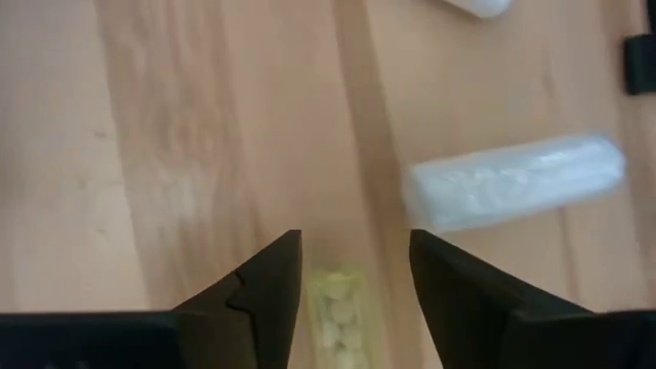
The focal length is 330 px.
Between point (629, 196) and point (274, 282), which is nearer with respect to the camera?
point (274, 282)

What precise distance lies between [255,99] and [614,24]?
16.7cm

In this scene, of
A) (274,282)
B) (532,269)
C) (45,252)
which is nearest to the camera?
(274,282)

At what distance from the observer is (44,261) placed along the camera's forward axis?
4.68 inches

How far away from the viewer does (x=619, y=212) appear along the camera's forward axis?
0.148 metres

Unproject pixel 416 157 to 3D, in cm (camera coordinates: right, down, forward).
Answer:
(3.6, -1.3, 13.8)

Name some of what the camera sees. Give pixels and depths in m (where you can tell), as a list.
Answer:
- white roll (513,185): 0.124 m
- small clear packet (336,314)

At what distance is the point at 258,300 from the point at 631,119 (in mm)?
184

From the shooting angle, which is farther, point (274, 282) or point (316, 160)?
point (316, 160)

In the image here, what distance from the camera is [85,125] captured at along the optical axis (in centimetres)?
12.2

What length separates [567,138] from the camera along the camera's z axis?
137mm

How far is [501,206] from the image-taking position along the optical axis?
0.124 meters

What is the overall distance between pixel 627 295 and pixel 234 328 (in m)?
0.179

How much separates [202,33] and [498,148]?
13.0cm

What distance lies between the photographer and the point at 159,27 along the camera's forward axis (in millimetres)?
127

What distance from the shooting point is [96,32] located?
0.124m

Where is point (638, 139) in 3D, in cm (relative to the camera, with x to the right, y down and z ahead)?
(14.1, -2.2, 15.1)

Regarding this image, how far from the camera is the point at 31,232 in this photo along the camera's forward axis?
0.390 feet
